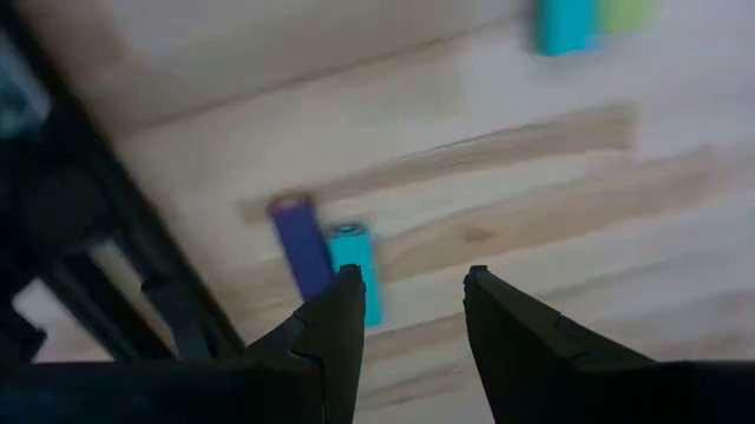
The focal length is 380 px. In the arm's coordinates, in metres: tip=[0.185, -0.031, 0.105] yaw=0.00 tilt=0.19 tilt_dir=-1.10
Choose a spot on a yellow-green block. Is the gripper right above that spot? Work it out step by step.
Yellow-green block: pixel (619, 17)
Spot straight below the gripper: (381, 144)
Error right in the picture ~ 0.110 m
Error up in the picture ~ 0.064 m
Picture right, in the arm's axes = (cos(yaw), sin(yaw)) = (cos(0.00), sin(0.00)) = (1.000, 0.000)
Picture up, in the arm's axes = (-sin(yaw), cos(yaw)) = (0.000, 1.000)
Move = error right * picture right + error up * picture up = 0.110 * (1.000, 0.000) + 0.064 * (0.000, 1.000) = (0.110, 0.064) m
Target = tip + move = (0.185, -0.031) + (0.110, 0.064) = (0.295, 0.033) m
Length of the move = sqrt(0.110**2 + 0.064**2) = 0.127 m
Lined up (within 0.02 m)? 0.127 >= 0.02, so no
